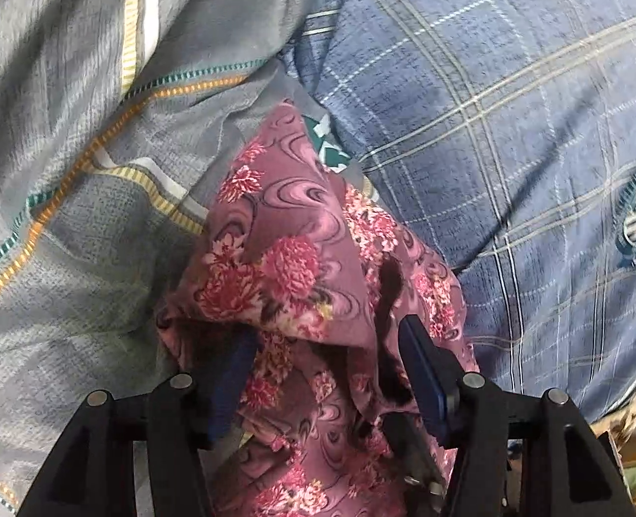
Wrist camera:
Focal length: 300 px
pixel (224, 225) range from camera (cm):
11.2
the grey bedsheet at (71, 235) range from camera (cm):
8.2
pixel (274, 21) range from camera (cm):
15.1
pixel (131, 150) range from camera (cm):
10.7
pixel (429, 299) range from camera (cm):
23.0
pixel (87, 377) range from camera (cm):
7.8
